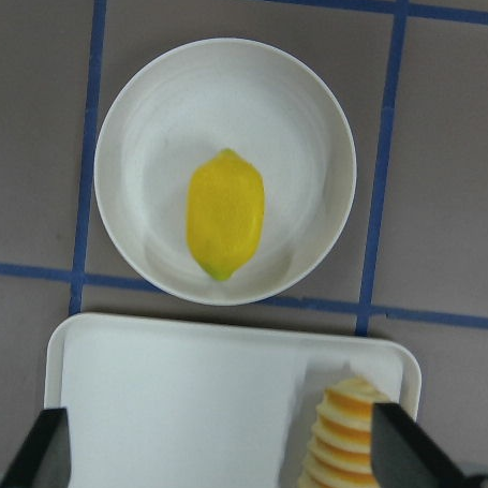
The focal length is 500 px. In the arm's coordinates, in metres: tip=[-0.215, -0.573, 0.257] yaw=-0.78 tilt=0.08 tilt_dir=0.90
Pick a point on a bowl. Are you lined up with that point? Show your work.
Bowl: at (215, 94)
Going straight down, the gripper lands at: (199, 303)
Offset right in the image ~ 0.016 m
Offset up in the image ~ 0.162 m
Image right, in the arm's axes = (cos(yaw), sin(yaw)) = (cos(-0.78), sin(-0.78)) = (0.711, -0.703)
Image up, in the arm's axes = (-sin(yaw), cos(yaw)) = (0.703, 0.711)
Move = offset right * image right + offset up * image up = 0.016 * (0.711, -0.703) + 0.162 * (0.703, 0.711) = (0.125, 0.104) m
New position = tip + move = (-0.215, -0.573) + (0.125, 0.104) = (-0.090, -0.469) m
Length of the move = sqrt(0.125**2 + 0.104**2) = 0.163 m
Lined up (within 0.02 m)? 0.163 >= 0.02, so no
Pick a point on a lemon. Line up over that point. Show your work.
Lemon: at (226, 186)
Going straight down, the gripper lands at: (199, 303)
Offset right in the image ~ 0.020 m
Offset up in the image ~ 0.088 m
Image right, in the arm's axes = (cos(yaw), sin(yaw)) = (cos(-0.78), sin(-0.78)) = (0.711, -0.703)
Image up, in the arm's axes = (-sin(yaw), cos(yaw)) = (0.703, 0.711)
Move = offset right * image right + offset up * image up = 0.020 * (0.711, -0.703) + 0.088 * (0.703, 0.711) = (0.076, 0.049) m
New position = tip + move = (-0.215, -0.573) + (0.076, 0.049) = (-0.139, -0.524) m
Length of the move = sqrt(0.076**2 + 0.049**2) = 0.090 m
Lined up already (within 0.02 m)? 0.090 >= 0.02, so no
